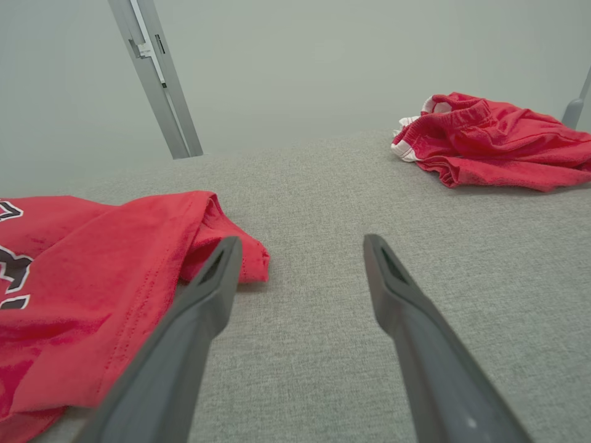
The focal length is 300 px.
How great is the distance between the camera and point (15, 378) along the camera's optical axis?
6.31 inches

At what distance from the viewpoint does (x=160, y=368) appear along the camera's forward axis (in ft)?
0.20

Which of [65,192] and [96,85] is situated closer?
[65,192]

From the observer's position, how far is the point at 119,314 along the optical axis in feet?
0.54

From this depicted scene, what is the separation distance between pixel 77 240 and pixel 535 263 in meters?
0.32

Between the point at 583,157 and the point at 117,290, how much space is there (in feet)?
1.25

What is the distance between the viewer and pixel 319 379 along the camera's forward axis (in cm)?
16.1

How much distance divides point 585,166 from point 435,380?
30.9cm

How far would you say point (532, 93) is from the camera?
28.45 inches

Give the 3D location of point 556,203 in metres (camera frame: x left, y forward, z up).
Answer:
(-0.215, 0.249, 0.015)

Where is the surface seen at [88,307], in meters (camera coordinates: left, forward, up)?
(0.137, 0.197, -0.058)

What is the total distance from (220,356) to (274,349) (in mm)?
32

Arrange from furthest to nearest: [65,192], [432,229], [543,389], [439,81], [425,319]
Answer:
[439,81], [65,192], [432,229], [543,389], [425,319]

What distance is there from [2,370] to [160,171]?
0.27 metres

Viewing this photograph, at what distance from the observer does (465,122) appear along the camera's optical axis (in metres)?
0.26

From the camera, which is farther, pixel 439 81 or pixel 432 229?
pixel 439 81

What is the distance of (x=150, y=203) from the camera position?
22.6 cm

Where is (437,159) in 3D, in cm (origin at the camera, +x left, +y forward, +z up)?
(-13.2, 28.5, 5.8)

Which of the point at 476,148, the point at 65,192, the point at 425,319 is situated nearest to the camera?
the point at 425,319

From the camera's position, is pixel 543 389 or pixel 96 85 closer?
pixel 543 389

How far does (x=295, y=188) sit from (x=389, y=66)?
0.51m

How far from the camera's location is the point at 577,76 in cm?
70.4

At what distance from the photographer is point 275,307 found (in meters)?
0.20
